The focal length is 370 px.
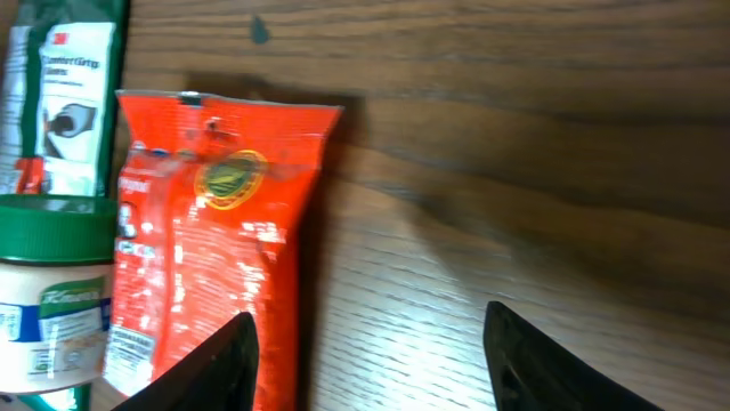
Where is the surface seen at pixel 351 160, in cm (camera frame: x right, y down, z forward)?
(-0.4, -1.8, 15.3)

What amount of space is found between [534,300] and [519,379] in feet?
0.198

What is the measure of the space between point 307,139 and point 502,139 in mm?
70

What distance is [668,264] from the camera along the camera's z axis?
0.350 ft

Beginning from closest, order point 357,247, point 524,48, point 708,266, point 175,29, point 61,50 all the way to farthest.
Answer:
point 708,266, point 524,48, point 357,247, point 175,29, point 61,50

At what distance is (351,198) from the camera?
15.3cm

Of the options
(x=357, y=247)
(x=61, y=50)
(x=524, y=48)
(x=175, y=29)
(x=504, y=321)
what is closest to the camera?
(x=504, y=321)

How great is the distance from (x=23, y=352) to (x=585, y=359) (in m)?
0.220

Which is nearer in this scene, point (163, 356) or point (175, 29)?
point (163, 356)

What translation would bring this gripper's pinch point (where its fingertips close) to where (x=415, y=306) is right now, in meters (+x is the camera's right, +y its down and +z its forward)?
(0.021, 0.004, 0.046)

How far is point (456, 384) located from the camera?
13.4cm

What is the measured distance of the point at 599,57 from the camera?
0.114 meters

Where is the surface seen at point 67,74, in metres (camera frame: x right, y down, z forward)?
(-0.182, -0.080, 0.227)

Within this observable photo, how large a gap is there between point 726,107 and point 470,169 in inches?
2.76

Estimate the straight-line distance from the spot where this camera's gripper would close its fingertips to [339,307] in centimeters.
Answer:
6.2

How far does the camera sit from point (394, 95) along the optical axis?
0.144 m

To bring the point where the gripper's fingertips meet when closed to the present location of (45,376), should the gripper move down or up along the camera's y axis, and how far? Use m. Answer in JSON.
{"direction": "down", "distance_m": 0.041}

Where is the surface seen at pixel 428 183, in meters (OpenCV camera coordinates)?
(0.025, -0.008, 0.138)

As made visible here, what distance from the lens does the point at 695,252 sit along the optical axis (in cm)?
10.4

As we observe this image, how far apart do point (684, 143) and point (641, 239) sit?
0.030 meters

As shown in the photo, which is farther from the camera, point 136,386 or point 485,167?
point 136,386

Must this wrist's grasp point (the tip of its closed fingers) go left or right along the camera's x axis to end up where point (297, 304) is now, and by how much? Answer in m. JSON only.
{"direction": "left", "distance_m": 0.026}

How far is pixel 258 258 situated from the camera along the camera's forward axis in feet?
0.437

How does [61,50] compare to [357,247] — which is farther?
[61,50]

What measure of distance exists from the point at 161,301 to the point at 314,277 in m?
0.064

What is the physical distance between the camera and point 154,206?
0.500ft

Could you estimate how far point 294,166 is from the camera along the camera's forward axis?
0.137m
